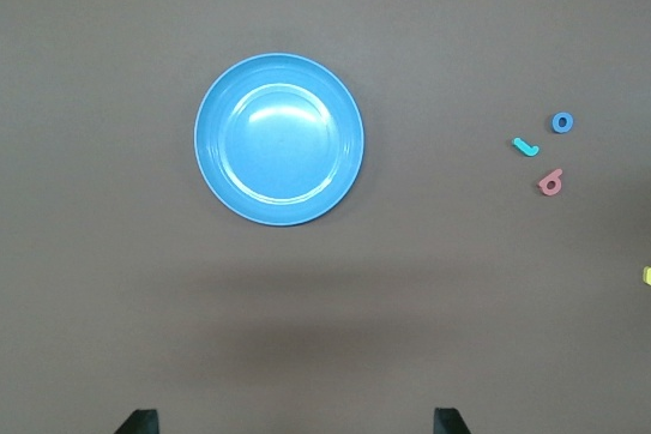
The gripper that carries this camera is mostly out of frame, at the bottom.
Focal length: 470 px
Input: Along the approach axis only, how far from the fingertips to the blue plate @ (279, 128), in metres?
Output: 0.412 m ahead.
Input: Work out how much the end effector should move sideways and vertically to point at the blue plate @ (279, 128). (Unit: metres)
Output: Move 0.048 m to the left and 0.164 m up.
